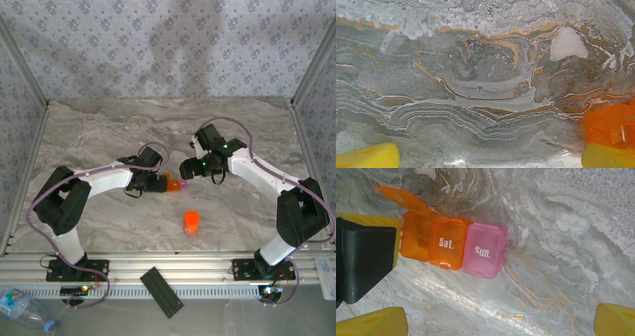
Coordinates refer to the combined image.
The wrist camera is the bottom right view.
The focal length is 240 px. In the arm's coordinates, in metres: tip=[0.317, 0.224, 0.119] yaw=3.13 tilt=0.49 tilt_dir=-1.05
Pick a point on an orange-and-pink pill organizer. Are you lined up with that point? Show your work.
Orange-and-pink pill organizer: at (454, 241)
Spot straight below the gripper: (532, 267)
Gap right in the image ≈ -0.054 m
Gap up in the image ≈ 0.023 m
Image right, in the arm's axes = (cos(yaw), sin(yaw)) = (cos(3.13), sin(3.13)) = (-1.000, 0.012)
Image up, in the arm's axes = (-sin(yaw), cos(yaw)) = (-0.012, -1.000)
Move = gap right × image right + gap up × image up = -0.054 × (-1.000, 0.012) + 0.023 × (-0.012, -1.000) = (0.054, -0.024) m
Target = tip + move = (0.317, 0.224) + (0.054, -0.024) = (0.371, 0.200) m
Distance to move = √(0.054² + (-0.024)²) = 0.059 m
Lined up (within 0.02 m)? 0.059 ≥ 0.02, so no
